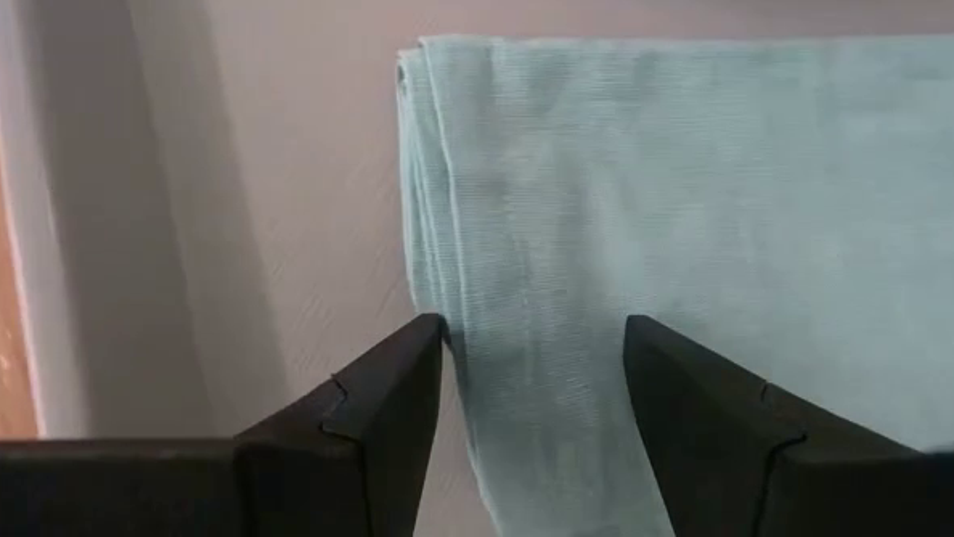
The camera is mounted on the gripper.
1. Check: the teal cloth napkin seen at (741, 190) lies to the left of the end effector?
nope
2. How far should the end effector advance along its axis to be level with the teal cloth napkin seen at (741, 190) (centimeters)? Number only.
3.5
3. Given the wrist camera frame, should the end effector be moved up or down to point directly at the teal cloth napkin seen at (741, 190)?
up
